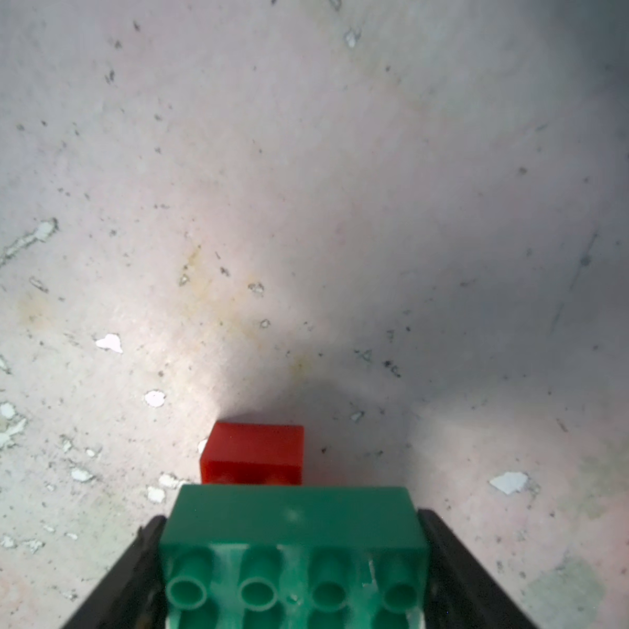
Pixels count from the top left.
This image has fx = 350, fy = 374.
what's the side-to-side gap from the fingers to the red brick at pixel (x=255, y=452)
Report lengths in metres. Left: 0.010 m.
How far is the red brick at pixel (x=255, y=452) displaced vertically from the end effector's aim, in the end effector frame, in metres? Up: 0.004 m.
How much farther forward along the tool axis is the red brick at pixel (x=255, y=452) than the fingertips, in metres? Roughly 0.021 m.
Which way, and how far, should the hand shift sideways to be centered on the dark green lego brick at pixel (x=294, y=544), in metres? Right: 0.002 m.
